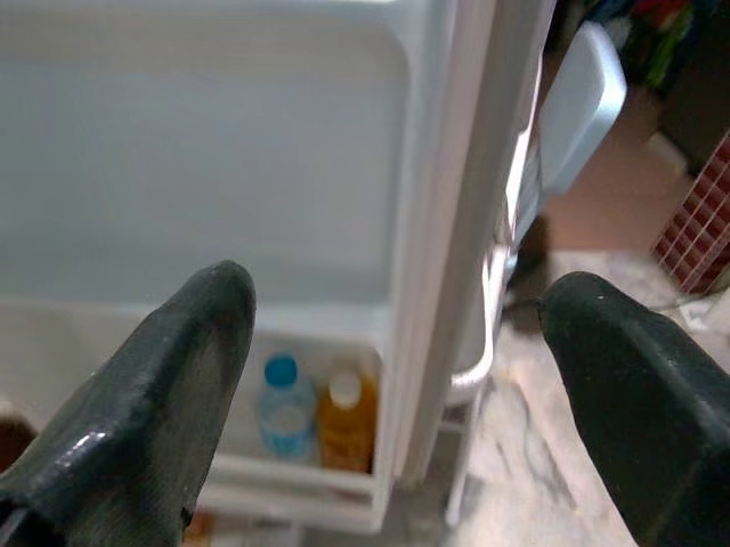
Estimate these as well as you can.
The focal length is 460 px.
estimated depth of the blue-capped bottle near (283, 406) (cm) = 45
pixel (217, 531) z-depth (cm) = 76
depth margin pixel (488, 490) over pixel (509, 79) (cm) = 59
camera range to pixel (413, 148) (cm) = 20
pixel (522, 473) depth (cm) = 86
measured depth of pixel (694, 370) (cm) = 6
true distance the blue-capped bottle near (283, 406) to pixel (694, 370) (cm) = 42
